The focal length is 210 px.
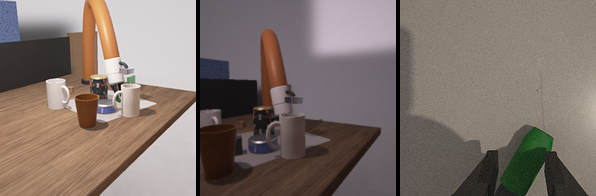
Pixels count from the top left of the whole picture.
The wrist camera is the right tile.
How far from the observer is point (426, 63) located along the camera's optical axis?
128mm

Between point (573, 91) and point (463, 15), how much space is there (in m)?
0.078

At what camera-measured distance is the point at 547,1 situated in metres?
0.120

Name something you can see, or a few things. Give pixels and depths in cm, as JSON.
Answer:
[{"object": "plug", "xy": [525, 164], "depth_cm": 10.8}]

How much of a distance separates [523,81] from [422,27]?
67 mm

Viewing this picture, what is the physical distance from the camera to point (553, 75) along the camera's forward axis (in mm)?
120

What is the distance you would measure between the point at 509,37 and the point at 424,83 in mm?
56

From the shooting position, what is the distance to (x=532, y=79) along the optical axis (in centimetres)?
12.1

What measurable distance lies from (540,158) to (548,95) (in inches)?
1.43

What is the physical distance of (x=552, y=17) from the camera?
120mm

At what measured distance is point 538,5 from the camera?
12.0 centimetres

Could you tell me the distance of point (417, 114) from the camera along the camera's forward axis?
0.421ft

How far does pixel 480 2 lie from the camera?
124mm

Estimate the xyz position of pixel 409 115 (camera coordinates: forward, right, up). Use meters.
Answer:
(0.129, -0.051, -0.010)

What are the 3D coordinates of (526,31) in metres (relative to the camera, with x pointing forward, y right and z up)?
(0.121, 0.017, 0.039)
